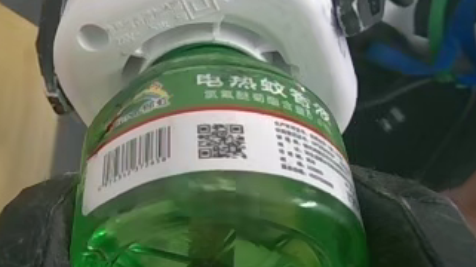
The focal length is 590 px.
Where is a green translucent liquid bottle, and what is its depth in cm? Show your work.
Position in the image: (218, 235)
Opposite edges: (77, 196), (355, 196)
Size in the image = 355 - 77 = 278 px
Physical size ~ 3.6 cm
Distance = focal length * physical size / size in the image = 590 * 3.6 / 278 = 7.6 cm
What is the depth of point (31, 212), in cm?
7.7
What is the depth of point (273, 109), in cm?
7.6
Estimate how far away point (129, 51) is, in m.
0.11
